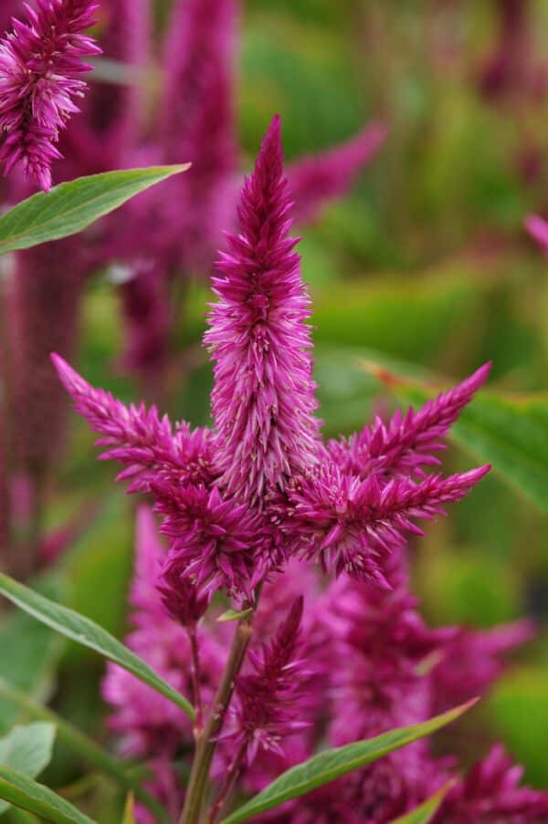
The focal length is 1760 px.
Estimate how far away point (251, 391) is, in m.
0.42
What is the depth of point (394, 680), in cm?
53.3
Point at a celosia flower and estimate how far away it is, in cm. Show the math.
Position in the image: (269, 428)
Endpoints: (273, 121), (295, 552)
Size in the image = √((295 - 273)² + (552 - 121)²) = 432 px
True size ≈ 10.2 cm
Distance from the camera = focal length · true size / size in the image = 1760 · 10.2 / 432 = 41.6 cm
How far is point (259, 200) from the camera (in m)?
0.40
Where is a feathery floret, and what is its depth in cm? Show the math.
Position in the image: (262, 342)
Endpoints: (257, 501), (276, 118)
Size in the image = √((276 - 257)² + (501 - 118)²) = 383 px
True size ≈ 9.0 cm
Distance from the camera = focal length · true size / size in the image = 1760 · 9.0 / 383 = 41.4 cm
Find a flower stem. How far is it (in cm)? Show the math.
Position in the image: (196, 682)
Endpoints: (194, 627), (197, 739)
Size in the image = √((197 - 194)² + (739 - 627)²) = 112 px
True size ≈ 3.0 cm
Distance from the camera = focal length · true size / size in the image = 1760 · 3.0 / 112 = 47.1 cm
